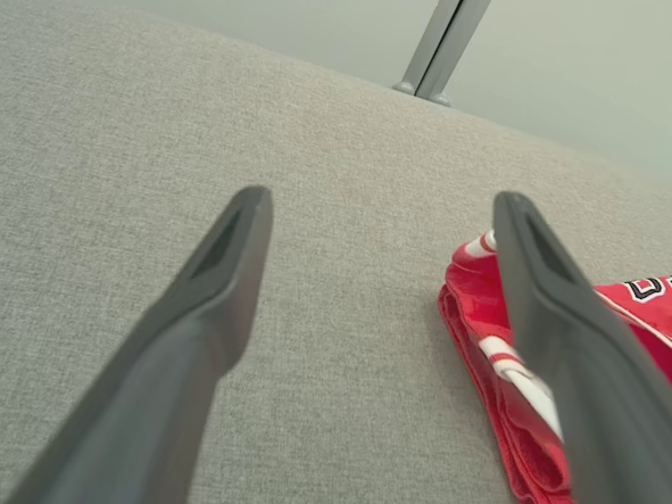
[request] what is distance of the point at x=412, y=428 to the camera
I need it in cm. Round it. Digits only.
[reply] 25
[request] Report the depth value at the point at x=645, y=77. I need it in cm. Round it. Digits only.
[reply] 89
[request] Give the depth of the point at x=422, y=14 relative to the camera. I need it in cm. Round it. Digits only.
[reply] 80
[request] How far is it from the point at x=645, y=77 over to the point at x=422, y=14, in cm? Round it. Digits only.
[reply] 41
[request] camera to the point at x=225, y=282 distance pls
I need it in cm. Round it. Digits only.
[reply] 8
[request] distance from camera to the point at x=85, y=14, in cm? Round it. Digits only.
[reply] 41
